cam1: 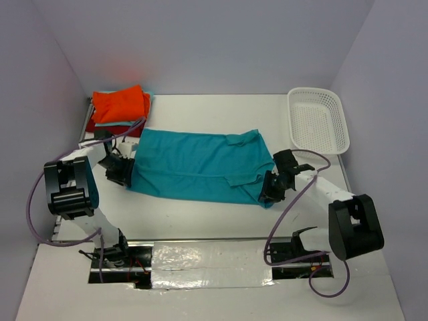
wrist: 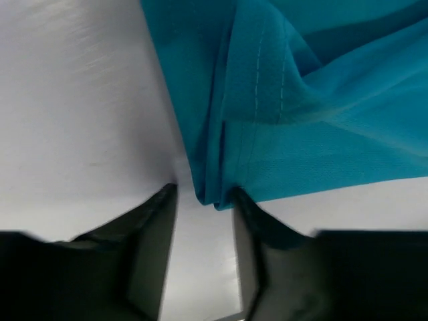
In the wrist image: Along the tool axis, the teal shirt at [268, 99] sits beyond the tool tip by 10 mm.
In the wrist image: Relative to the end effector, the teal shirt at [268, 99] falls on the right.
